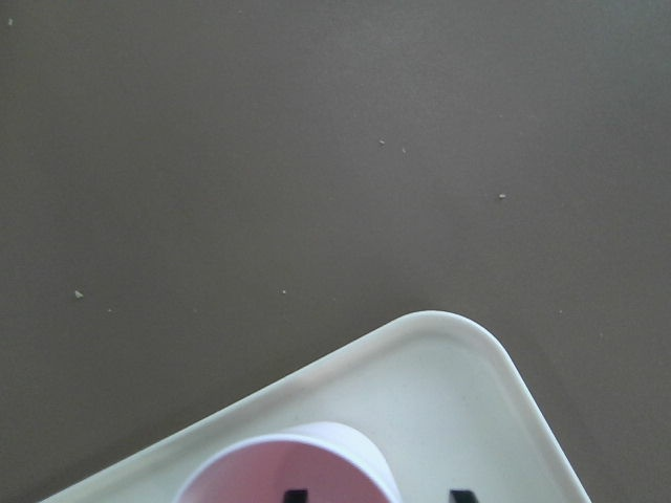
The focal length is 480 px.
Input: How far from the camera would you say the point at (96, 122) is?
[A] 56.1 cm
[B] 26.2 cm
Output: B
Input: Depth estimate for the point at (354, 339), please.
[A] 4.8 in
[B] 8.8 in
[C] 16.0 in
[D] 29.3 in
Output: B
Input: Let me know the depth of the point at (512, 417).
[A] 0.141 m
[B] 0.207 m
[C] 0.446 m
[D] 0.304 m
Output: B
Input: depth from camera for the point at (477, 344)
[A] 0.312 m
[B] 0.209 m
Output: B
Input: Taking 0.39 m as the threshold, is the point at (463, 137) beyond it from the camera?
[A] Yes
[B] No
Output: B
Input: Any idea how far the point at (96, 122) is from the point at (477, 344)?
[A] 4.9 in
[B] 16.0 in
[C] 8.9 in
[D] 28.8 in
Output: C
